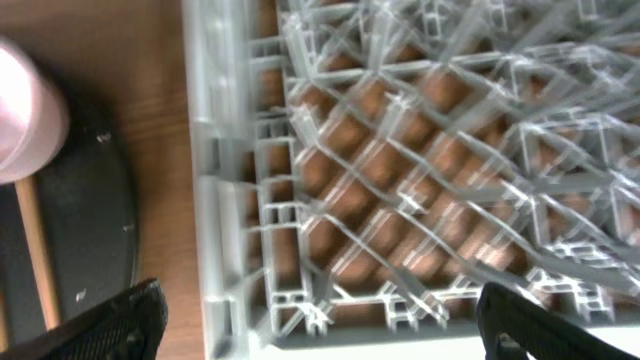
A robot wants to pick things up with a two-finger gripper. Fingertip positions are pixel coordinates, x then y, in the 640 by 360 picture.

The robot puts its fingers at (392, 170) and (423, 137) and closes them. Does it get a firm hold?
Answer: Yes

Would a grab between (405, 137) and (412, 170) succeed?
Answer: No

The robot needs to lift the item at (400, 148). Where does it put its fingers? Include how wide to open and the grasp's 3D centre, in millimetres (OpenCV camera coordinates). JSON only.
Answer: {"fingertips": [[398, 168], [418, 140]], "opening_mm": 27, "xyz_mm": [73, -20, 258]}

